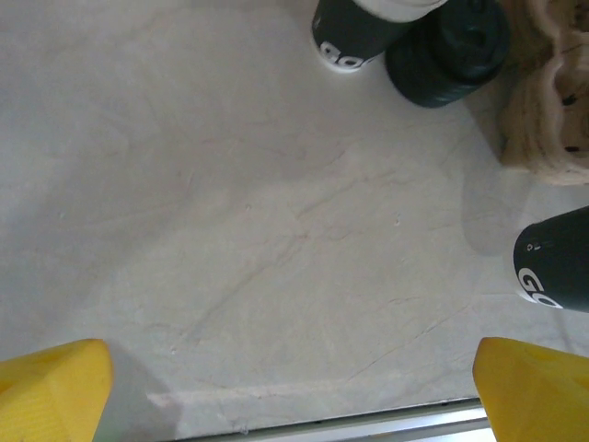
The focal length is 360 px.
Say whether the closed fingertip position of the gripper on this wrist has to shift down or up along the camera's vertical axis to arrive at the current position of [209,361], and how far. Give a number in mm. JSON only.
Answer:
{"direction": "down", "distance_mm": 73}

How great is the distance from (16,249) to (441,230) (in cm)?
35.0

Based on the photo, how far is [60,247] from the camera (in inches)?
10.35

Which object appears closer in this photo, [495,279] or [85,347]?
[85,347]

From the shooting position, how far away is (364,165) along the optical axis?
32.8 centimetres

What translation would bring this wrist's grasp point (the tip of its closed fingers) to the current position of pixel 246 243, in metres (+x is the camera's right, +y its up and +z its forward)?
(-0.036, 0.018, 0.203)

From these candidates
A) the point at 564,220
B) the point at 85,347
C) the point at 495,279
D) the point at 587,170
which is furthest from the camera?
the point at 495,279

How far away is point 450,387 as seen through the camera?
1.072 feet

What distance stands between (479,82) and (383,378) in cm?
26.5

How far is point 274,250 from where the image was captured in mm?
301

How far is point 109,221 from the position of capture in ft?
0.895

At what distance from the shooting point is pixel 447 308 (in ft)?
1.096

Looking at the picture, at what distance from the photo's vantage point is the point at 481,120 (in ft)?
1.198

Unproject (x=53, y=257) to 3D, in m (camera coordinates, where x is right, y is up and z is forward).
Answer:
(-0.172, -0.026, 0.261)

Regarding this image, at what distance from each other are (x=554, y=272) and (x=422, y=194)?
0.425 feet

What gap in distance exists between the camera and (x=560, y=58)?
297 mm

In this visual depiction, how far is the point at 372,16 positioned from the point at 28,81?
25.6 centimetres

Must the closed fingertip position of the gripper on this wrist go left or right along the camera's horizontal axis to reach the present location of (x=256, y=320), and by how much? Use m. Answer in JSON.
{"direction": "left", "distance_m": 0.027}

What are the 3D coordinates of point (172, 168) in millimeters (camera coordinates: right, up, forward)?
(-93, 42, 287)

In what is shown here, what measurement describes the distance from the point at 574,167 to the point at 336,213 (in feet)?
0.636

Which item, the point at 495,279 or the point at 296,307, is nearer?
the point at 296,307

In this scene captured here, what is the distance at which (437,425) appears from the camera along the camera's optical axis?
32.0 centimetres

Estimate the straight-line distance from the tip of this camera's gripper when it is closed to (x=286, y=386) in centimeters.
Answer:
22.2

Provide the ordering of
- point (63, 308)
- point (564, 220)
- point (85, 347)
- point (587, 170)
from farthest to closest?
1. point (587, 170)
2. point (63, 308)
3. point (564, 220)
4. point (85, 347)

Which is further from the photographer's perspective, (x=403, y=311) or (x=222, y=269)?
(x=403, y=311)

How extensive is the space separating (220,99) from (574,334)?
16.41 inches

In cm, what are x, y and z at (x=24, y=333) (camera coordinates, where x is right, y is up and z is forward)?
(-18.7, -7.9, 25.2)
